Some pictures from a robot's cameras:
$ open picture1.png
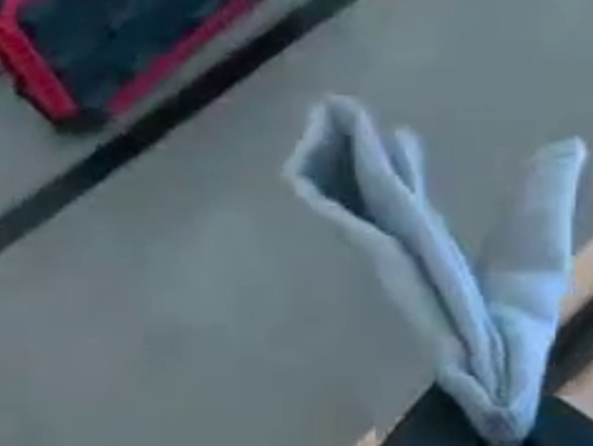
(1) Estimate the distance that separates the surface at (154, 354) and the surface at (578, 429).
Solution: ~3.9 feet
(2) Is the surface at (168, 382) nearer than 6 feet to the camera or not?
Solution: Yes
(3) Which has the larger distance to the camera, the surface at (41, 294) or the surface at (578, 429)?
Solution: The surface at (41, 294)
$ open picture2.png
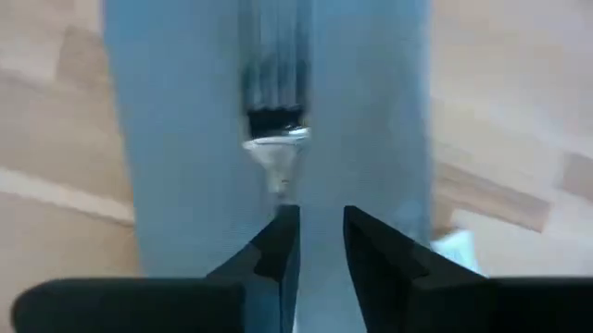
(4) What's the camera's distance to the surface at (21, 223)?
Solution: ~0.4 feet
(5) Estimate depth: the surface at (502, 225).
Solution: ~0.5 feet
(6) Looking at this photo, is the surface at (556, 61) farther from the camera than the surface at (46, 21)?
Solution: Yes
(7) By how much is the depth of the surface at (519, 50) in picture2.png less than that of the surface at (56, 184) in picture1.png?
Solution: 4.1 feet
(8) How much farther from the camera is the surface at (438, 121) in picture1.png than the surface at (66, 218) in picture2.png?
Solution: 4.0 feet
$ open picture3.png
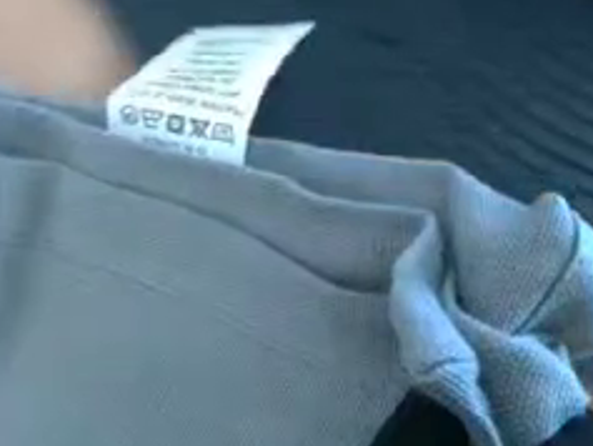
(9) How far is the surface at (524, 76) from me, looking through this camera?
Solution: ~0.5 feet
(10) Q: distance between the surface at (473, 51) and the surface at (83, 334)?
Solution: ~0.3 feet
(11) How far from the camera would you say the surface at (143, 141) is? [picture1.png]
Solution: ~4.7 feet
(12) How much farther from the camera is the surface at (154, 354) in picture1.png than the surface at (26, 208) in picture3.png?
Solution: 3.5 feet
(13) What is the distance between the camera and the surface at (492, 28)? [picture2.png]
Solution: ~0.5 feet
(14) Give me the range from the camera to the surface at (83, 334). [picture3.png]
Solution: ~0.5 feet
